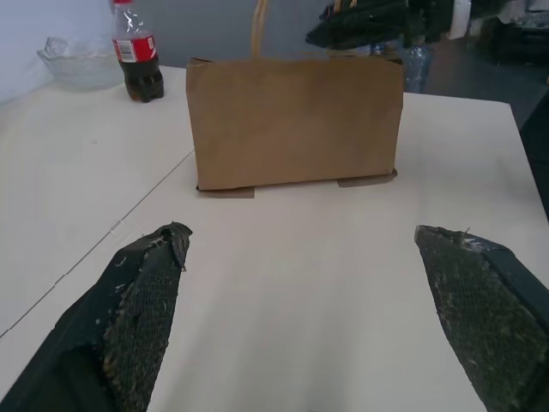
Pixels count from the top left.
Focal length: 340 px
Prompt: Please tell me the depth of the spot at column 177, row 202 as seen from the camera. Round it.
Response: 35 cm

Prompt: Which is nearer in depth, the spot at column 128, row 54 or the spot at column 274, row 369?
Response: the spot at column 274, row 369

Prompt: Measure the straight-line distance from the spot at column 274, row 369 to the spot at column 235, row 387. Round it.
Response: 3 cm

